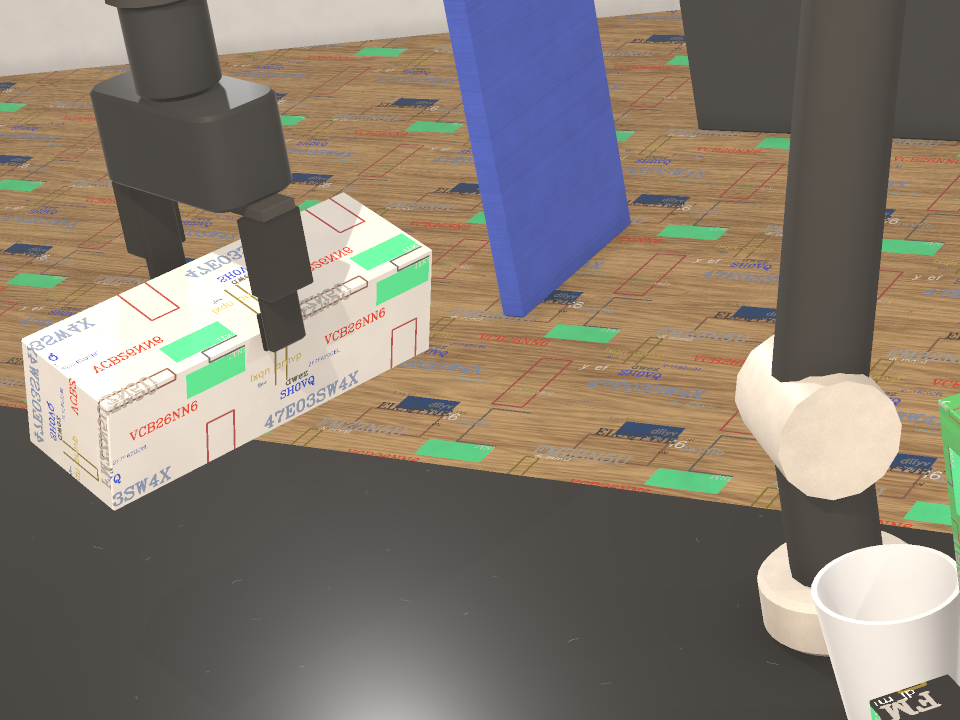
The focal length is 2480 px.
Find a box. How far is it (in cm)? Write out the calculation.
Pixel: (207, 360)
Edges: (31, 441), (431, 256)
Apparent size = sqrt((431 - 31)**2 + (441 - 256)**2) = 441 px
Physical size ~ 23.1 cm
Distance from the camera = focal length * physical size / apparent size = 2480 * 23.1 / 441 = 129.9 cm
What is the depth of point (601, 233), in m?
3.867
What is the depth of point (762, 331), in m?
3.515
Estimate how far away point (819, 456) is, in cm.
136.0
